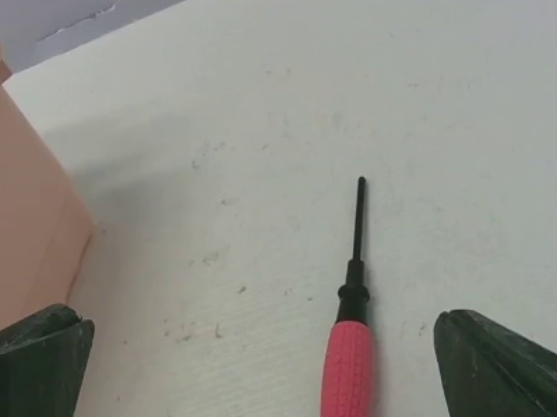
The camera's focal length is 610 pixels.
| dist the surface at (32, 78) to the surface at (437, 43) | 0.397 m |
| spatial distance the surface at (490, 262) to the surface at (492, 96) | 0.119 m |
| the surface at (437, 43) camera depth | 0.417 m |
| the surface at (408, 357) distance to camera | 0.277 m |
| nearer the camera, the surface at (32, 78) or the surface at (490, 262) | the surface at (490, 262) |
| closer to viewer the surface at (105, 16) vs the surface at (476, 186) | the surface at (476, 186) |
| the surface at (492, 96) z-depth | 0.366 m |
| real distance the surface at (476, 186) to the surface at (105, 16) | 0.469 m |
